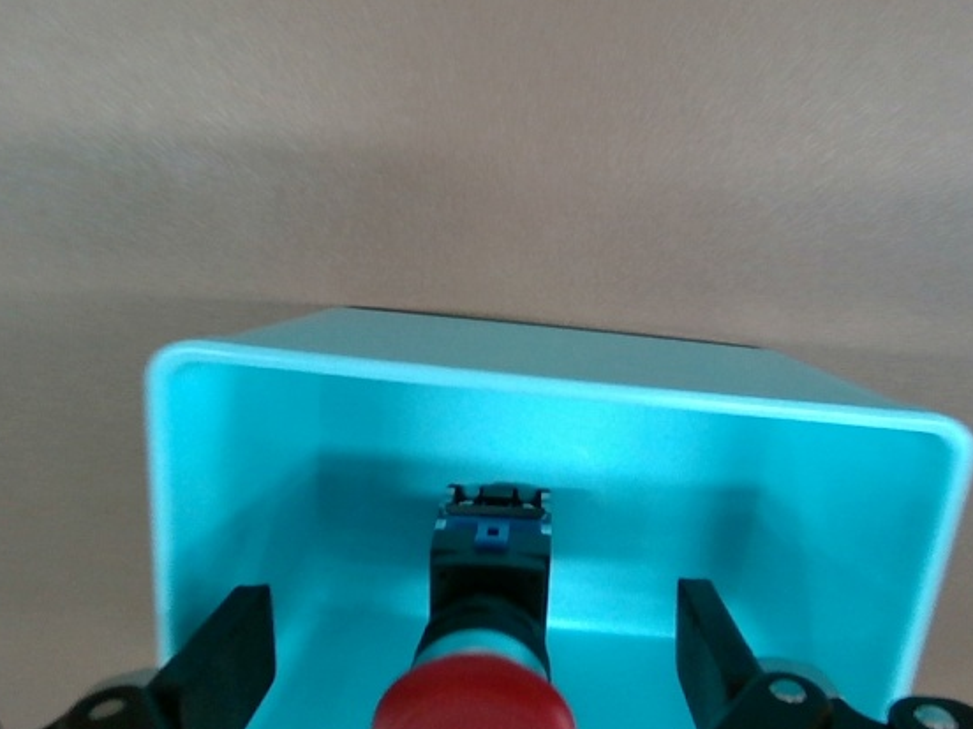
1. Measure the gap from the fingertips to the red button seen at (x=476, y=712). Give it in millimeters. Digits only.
45
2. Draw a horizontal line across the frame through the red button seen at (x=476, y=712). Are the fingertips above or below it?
above
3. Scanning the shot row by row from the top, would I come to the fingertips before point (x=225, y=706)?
yes
